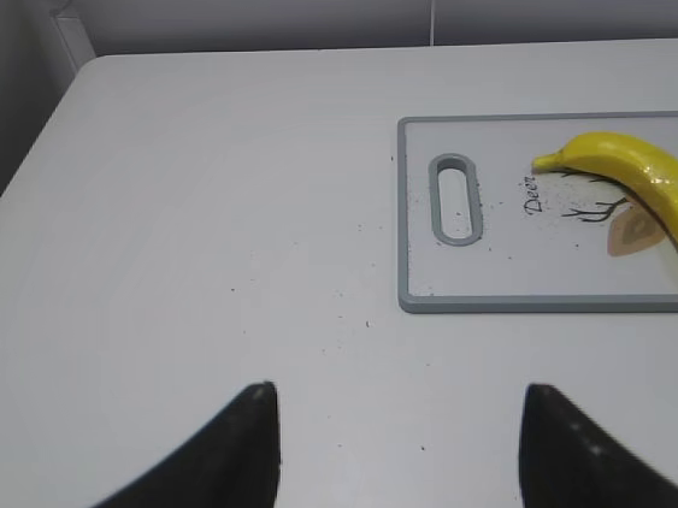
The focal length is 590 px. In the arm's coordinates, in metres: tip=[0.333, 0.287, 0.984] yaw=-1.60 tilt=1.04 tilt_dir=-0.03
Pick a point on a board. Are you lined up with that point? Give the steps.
Board: at (483, 272)
Where the gripper would land if lowered straight down: below the picture
Gap right in the picture ≈ 0.068 m
Gap up in the picture ≈ 0.223 m
Picture right, in the arm's axes = (cos(yaw), sin(yaw)) = (cos(-1.60), sin(-1.60)) = (-0.029, -1.000)
Picture up, in the arm's axes = (-sin(yaw), cos(yaw)) = (1.000, -0.029)
Move = gap right × picture right + gap up × picture up = 0.068 × (-0.029, -1.000) + 0.223 × (1.000, -0.029) = (0.221, -0.074) m
Goal = tip + move = (0.333, 0.287) + (0.221, -0.074) = (0.554, 0.213) m
Distance to move = √(0.221² + (-0.074)²) = 0.233 m
Lined up (within 0.02 m)? 0.233 ≥ 0.02, so no
